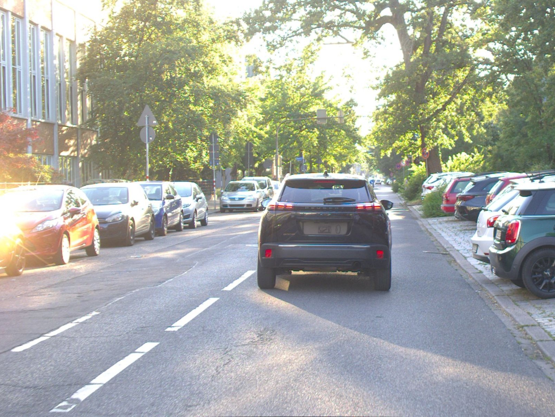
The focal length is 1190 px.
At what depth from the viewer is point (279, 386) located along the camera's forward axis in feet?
28.0

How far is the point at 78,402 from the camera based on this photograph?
7908mm

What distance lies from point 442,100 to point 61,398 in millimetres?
52343

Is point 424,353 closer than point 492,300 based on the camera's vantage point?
Yes

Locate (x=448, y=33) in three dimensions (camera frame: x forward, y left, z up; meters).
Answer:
(64.08, -9.24, 9.40)

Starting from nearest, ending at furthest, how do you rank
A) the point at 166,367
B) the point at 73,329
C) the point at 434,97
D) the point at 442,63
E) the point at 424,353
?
1. the point at 166,367
2. the point at 424,353
3. the point at 73,329
4. the point at 442,63
5. the point at 434,97

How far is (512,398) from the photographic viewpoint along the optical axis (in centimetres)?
819

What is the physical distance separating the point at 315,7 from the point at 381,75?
27.2 feet

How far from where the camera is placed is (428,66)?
6217 cm

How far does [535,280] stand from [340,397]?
7001 mm

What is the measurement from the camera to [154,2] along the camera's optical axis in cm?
5761

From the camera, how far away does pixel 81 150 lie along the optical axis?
2422 inches

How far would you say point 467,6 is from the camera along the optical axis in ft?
197

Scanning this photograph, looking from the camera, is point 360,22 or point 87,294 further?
point 360,22

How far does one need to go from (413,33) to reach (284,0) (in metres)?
7.07

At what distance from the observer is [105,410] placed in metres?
7.68

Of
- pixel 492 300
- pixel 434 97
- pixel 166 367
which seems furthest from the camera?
pixel 434 97

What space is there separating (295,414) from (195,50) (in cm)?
5027

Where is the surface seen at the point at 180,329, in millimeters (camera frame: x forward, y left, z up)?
(11671, 947, -1176)

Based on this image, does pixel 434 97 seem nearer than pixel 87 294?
No

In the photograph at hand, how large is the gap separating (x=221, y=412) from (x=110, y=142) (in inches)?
2120

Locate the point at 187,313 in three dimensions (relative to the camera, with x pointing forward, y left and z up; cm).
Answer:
(1303, 98, -114)

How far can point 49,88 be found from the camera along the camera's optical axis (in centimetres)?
5633
